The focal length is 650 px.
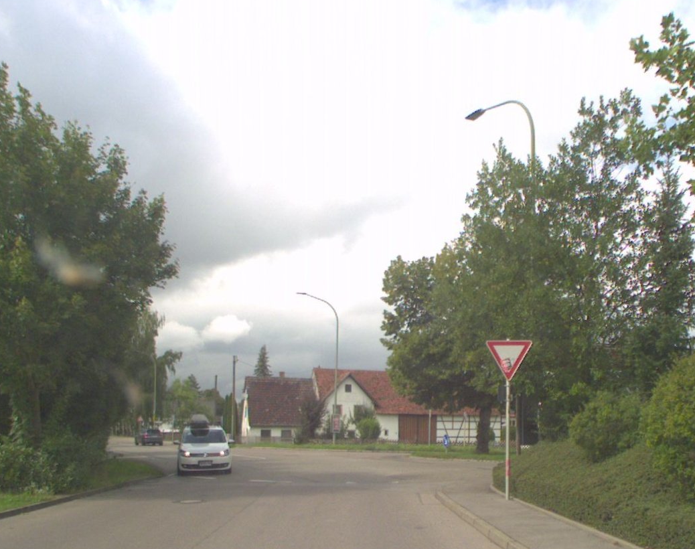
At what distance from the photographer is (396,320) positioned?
31.1 metres

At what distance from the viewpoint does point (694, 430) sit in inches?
239

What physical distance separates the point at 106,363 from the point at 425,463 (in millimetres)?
12475

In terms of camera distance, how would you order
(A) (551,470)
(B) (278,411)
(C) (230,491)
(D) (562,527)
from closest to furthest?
(D) (562,527), (A) (551,470), (C) (230,491), (B) (278,411)

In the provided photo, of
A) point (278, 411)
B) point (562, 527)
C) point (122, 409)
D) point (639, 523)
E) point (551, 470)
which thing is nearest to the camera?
point (639, 523)

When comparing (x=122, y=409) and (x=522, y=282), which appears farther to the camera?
(x=122, y=409)

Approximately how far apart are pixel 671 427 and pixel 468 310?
8.03 m

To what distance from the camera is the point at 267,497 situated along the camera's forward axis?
13625 millimetres

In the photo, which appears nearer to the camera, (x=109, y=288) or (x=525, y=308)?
(x=525, y=308)

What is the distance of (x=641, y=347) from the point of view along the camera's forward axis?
11731 millimetres

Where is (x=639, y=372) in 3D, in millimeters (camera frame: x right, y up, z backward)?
(5126, -1694, -11254)

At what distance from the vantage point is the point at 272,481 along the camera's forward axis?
18.1 m

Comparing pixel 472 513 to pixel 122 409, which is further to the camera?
pixel 122 409

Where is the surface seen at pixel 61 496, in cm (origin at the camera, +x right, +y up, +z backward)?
(-623, -472, -1351)

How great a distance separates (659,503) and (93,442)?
583 inches

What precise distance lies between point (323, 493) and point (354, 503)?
7.16 feet

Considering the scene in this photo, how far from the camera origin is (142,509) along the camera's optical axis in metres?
11.8

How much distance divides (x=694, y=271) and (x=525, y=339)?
13.4 feet

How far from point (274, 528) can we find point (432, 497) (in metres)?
5.03

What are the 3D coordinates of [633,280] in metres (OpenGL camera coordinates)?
(6.05, -0.17, -13.95)

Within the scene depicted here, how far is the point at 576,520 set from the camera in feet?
27.8

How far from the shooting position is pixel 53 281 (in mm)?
14254

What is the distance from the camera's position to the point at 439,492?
517 inches
